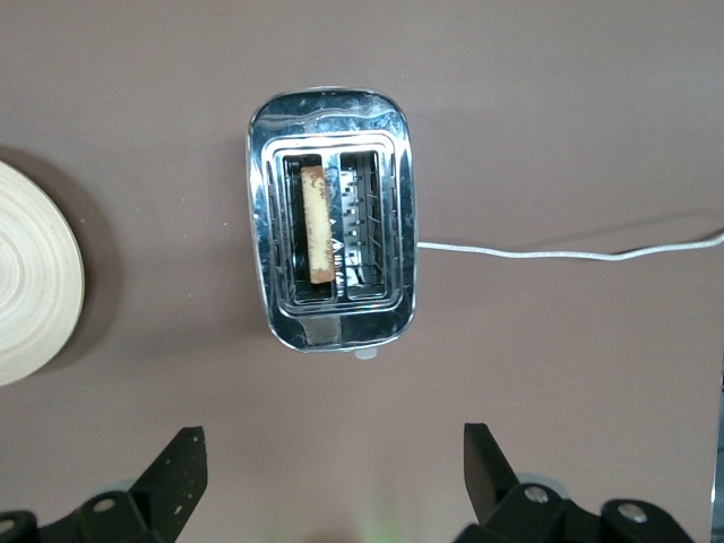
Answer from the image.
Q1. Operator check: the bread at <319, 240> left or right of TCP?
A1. Left.

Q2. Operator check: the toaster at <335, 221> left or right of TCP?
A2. Left.

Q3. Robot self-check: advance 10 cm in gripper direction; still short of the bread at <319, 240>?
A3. Yep.

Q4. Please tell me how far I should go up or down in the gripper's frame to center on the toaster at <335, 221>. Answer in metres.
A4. 0.079 m up.

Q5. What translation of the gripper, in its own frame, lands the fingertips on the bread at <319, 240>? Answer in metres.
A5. 0.029 m left, 0.061 m up, 0.259 m forward.

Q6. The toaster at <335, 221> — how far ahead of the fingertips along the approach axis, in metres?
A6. About 0.260 m.

